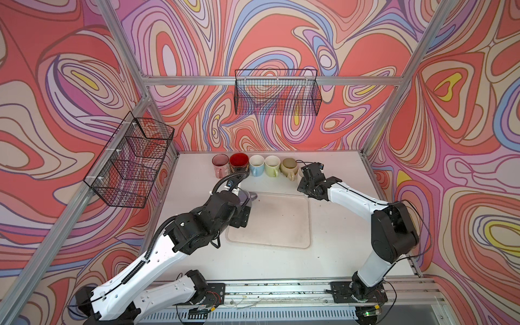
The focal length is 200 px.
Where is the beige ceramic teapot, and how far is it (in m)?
(289, 168), 1.032 m
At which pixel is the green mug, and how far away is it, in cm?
(271, 163), 107.0 cm
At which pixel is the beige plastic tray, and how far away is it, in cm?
(283, 220), 95.3 cm
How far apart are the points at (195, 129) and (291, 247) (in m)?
0.817
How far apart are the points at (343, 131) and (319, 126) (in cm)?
15.2
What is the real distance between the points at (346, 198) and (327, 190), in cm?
7.5
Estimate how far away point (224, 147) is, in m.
1.241
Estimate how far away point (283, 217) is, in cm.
96.0
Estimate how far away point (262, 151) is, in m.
1.266
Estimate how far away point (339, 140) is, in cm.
121.9
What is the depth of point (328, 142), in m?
1.238
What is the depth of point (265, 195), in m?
1.028
